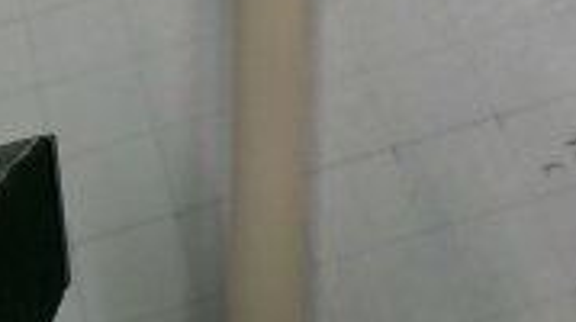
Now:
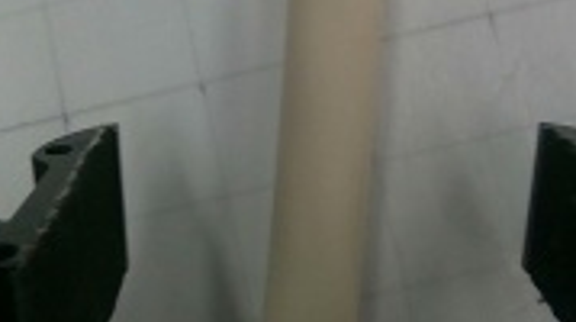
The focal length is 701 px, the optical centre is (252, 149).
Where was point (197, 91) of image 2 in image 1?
[173, 219]
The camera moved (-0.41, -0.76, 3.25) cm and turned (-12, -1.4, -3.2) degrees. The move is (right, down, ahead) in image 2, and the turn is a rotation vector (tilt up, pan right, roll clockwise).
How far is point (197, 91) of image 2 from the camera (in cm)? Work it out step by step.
In image 1: (173, 219)
Lens distortion: small
With the camera's turn undone = (173, 219) rotated by (12, 1.4, 3.2) degrees = (191, 68)
Shift in y = 68 - 91 = -23 px
Pixels from centre = 68 - 149 = -81 px
Depth = (focal length * move down - pixels from centre * move ahead) / shift = (701 * (-0.76) - (-81) * 3.25) / (-23) = (-532.76 - (-263.25)) / (-23) = -269.51 / (-23) = 11.7 cm
